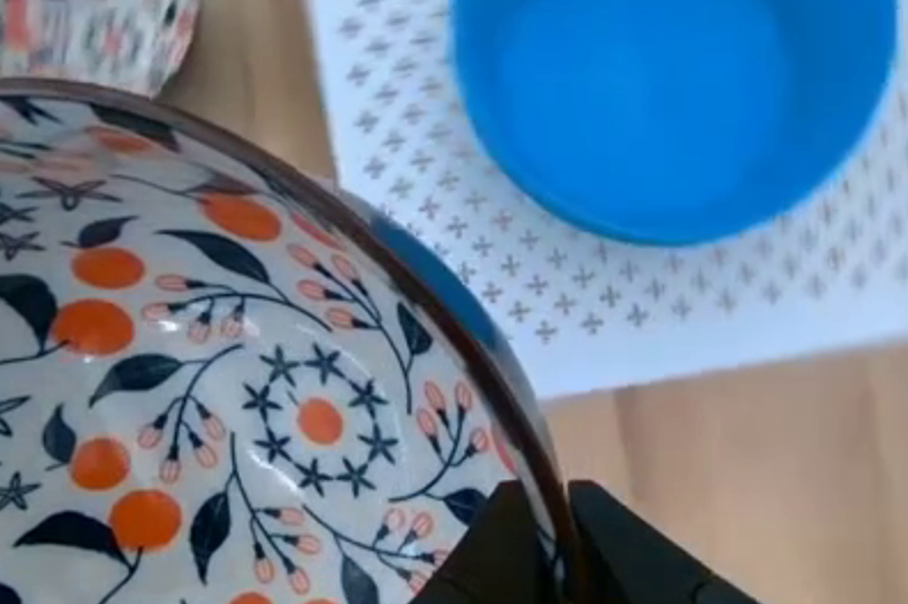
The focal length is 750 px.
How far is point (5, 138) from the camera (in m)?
0.110
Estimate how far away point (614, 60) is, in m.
0.239
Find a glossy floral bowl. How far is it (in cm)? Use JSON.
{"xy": [171, 409], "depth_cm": 14.8}
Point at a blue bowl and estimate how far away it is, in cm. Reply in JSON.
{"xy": [672, 90], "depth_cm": 24.1}
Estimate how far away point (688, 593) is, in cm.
7.1
